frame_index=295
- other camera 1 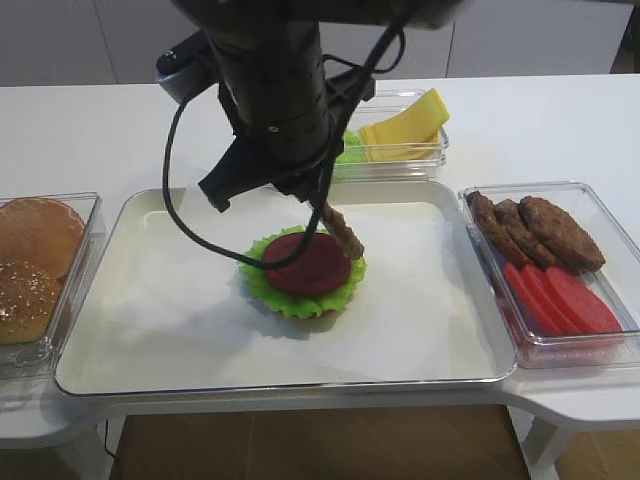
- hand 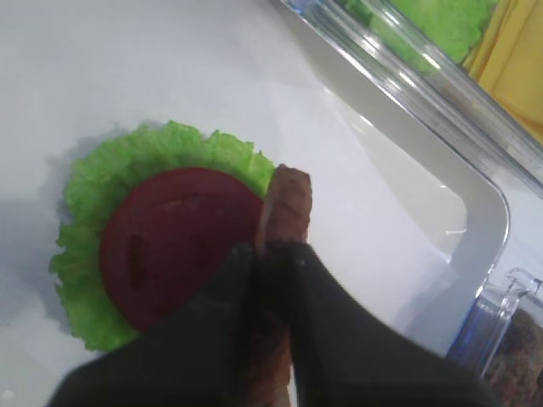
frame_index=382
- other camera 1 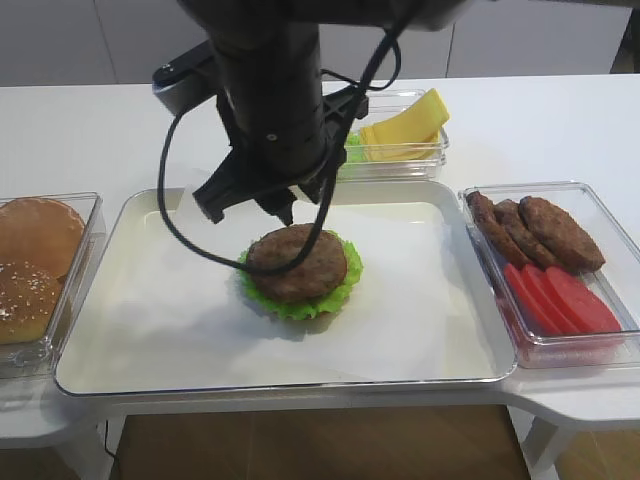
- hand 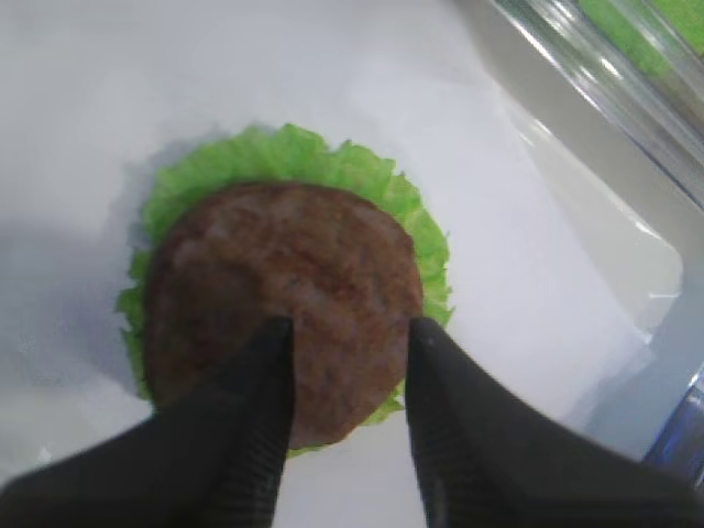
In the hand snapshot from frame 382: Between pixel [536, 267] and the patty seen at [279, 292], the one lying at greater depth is pixel [536, 267].
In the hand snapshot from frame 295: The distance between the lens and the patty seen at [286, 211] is 125 millimeters.
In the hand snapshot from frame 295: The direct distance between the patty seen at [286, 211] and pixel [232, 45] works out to 128 millimeters.
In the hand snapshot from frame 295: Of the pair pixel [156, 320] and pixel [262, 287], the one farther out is pixel [156, 320].
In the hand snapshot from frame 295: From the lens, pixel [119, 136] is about 202 millimeters away.
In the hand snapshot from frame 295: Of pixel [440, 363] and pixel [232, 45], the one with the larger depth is pixel [232, 45].
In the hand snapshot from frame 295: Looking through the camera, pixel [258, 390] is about 114 millimeters away.
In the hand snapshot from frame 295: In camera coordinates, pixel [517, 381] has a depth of 217 millimeters.
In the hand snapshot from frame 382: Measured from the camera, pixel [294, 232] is 168 millimeters away.
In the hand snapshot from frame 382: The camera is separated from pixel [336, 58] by 204 millimeters.
